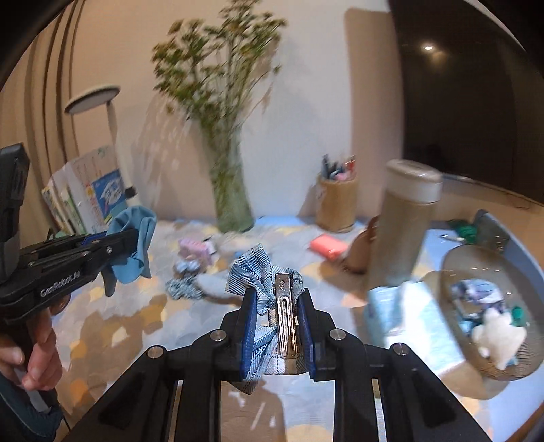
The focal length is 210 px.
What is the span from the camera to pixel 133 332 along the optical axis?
25.6 centimetres

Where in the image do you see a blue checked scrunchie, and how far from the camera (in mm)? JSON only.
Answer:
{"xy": [182, 289], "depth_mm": 324}

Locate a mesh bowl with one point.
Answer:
[452, 272]

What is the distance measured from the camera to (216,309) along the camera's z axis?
30.0 cm

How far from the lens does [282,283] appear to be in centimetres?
13.3

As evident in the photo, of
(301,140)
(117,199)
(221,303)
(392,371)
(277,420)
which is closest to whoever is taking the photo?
(392,371)

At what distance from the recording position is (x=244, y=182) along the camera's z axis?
477 mm

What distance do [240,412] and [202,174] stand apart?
0.53 meters

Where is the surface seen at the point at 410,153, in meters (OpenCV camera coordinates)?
(0.268, -0.170, 0.321)

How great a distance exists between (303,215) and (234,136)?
0.27 m

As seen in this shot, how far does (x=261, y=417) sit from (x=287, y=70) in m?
0.60

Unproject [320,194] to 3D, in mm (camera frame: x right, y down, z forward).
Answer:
(100, -98, 435)

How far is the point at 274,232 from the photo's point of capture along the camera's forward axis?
467 millimetres

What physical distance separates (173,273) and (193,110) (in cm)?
34.5

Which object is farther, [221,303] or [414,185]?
[221,303]

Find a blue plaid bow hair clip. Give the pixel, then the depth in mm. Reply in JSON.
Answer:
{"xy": [264, 272], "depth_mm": 143}

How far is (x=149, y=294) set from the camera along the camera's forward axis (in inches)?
13.02

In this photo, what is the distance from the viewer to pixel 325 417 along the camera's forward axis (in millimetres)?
157

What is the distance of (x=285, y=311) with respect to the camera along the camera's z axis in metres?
0.12

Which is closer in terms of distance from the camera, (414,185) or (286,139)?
(414,185)
